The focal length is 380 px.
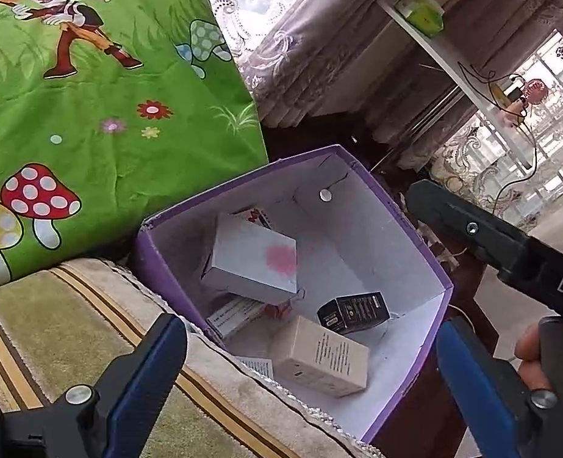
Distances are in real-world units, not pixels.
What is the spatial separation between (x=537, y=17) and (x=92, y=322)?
1.73 meters

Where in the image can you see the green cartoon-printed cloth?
[12,88]

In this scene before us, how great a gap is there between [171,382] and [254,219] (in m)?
0.34

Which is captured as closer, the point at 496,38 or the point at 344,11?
the point at 344,11

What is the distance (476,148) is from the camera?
164.4 centimetres

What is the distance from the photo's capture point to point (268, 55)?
1102 millimetres

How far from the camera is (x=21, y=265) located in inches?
7.96

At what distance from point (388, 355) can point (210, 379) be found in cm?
31.5

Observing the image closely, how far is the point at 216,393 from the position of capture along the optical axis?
6.16 inches

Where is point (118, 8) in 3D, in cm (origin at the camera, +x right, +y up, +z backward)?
(-21.8, 28.2, -39.4)

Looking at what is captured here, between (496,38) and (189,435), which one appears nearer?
(189,435)

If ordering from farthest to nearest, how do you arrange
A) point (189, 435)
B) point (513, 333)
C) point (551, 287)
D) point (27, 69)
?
point (513, 333) > point (27, 69) > point (189, 435) > point (551, 287)

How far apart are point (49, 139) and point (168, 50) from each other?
188mm

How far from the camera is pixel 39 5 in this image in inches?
12.94

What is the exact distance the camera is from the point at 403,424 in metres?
1.02

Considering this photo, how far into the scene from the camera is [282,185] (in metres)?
0.46

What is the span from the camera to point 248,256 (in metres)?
0.35

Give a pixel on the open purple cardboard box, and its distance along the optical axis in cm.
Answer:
(357, 221), 50.3 cm

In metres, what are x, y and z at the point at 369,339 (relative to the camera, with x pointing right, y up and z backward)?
(0.113, -0.144, -0.467)

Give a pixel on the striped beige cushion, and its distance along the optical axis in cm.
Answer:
(30, 344), 13.6 cm
